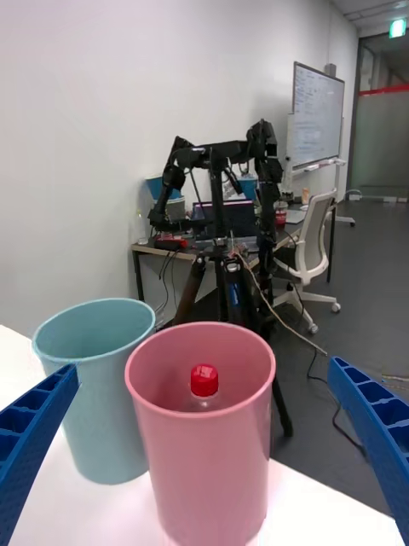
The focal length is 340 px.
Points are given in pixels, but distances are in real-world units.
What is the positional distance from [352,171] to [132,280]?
5.686 meters

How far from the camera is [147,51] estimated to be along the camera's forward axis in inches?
74.66

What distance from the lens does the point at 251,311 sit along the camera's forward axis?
3.101 ft

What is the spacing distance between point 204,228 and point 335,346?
134.8 cm

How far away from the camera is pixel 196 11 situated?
2182 millimetres

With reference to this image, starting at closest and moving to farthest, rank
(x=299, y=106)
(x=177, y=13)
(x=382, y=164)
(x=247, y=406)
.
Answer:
(x=247, y=406) → (x=177, y=13) → (x=299, y=106) → (x=382, y=164)

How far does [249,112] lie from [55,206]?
2.060m

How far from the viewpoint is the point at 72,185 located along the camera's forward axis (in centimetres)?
164.9

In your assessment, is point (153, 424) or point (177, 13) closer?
point (153, 424)

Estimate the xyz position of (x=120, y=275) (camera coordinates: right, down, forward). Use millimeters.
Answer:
(-485, 2, 2022)

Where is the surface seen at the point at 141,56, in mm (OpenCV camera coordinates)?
(-334, -1237, 1868)

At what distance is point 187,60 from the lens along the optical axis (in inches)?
85.58

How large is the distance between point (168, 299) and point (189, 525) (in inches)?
81.47

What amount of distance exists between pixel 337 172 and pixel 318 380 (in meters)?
3.775

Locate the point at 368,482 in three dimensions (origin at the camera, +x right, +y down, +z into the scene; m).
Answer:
(0.644, 0.795, 1.270)

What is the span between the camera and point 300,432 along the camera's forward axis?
1.508 metres

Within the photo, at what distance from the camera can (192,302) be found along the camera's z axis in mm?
1014

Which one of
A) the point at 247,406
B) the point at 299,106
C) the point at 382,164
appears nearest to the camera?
the point at 247,406

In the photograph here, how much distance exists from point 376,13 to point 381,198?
2.811m

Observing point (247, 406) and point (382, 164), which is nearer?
point (247, 406)

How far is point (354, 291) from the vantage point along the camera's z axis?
2.809 meters

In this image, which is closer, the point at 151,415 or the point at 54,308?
the point at 151,415

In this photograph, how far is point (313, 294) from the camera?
2.586m
